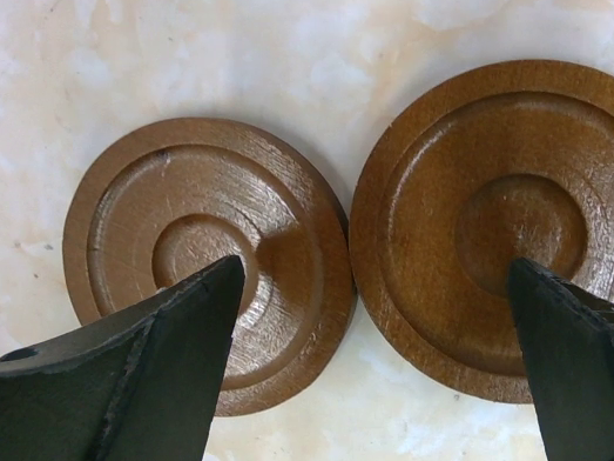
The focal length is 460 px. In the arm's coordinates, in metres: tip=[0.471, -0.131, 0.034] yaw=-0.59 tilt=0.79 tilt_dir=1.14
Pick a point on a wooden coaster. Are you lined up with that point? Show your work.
Wooden coaster: pixel (545, 162)
Going straight down, the gripper lands at: (376, 268)
Error right in the image ≈ 0.052 m
Error up in the image ≈ 0.034 m
Image right, in the arm's axes = (cos(yaw), sin(yaw)) = (cos(-0.59), sin(-0.59)) = (0.831, -0.556)
Image up, in the arm's axes = (-sin(yaw), cos(yaw)) = (0.556, 0.831)
Move = error right × image right + error up × image up = 0.052 × (0.831, -0.556) + 0.034 × (0.556, 0.831) = (0.062, -0.001) m
New position = tip + move = (0.471, -0.131) + (0.062, -0.001) = (0.533, -0.132) m
Distance to move = √(0.062² + (-0.001)²) = 0.062 m
Lined up (within 0.02 m)? 0.062 ≥ 0.02, so no
